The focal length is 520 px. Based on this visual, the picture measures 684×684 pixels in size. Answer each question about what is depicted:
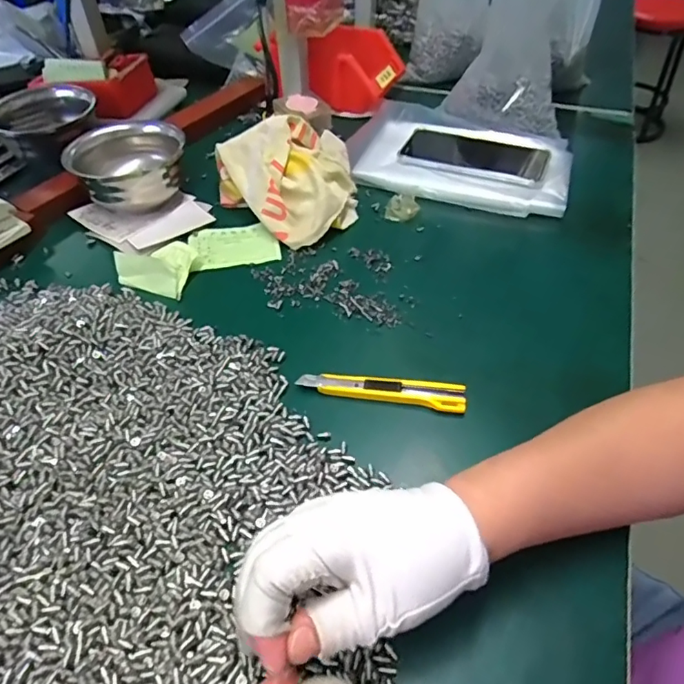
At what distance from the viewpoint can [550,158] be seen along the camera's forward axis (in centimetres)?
60.4

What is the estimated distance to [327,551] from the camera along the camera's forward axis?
0.229 m

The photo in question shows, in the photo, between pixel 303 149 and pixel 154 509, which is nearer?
pixel 154 509

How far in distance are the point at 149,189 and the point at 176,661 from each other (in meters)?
0.455

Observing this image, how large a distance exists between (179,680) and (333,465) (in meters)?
0.152

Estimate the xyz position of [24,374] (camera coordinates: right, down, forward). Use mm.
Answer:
(-244, 25, 398)

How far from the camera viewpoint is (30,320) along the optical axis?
0.439 metres

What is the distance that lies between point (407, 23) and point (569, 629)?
3.003 ft

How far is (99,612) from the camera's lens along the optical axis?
0.977ft

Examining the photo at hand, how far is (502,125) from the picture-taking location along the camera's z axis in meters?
0.636

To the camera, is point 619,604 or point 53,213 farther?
point 53,213

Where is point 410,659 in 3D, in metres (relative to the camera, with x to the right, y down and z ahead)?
(0.038, 0.174, 0.283)

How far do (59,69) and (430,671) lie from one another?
0.815 metres

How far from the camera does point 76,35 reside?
740 mm

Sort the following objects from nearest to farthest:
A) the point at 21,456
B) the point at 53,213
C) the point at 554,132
the point at 21,456 → the point at 53,213 → the point at 554,132

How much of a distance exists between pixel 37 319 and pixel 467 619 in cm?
40.3

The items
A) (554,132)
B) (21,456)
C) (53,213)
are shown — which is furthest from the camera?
(554,132)

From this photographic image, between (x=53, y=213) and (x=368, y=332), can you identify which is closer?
(x=368, y=332)

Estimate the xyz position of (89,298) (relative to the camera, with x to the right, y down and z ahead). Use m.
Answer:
(-0.235, -0.040, 0.481)

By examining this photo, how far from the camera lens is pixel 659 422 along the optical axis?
1.030 feet

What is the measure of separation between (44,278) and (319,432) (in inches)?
13.37

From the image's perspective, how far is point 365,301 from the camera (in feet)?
1.567

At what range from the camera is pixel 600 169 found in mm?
607
